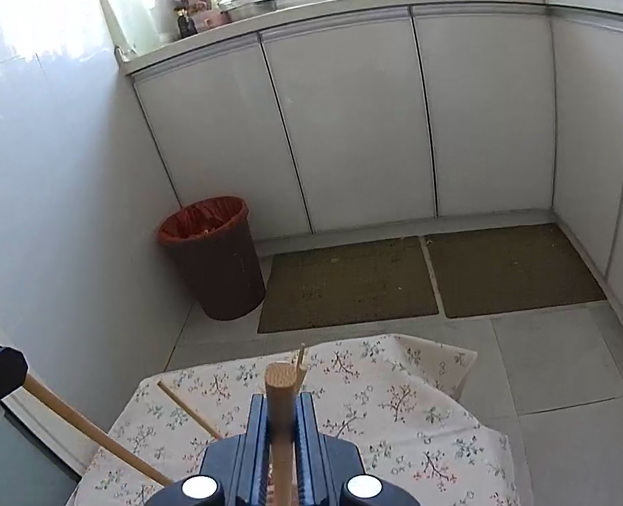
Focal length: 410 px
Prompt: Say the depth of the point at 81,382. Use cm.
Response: 73.4

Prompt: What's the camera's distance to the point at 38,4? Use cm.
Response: 67.0

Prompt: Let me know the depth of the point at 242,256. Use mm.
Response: 1126

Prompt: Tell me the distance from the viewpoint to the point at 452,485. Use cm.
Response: 41.9

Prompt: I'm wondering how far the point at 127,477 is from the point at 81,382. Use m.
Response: 0.313

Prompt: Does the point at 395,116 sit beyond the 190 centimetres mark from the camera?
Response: no

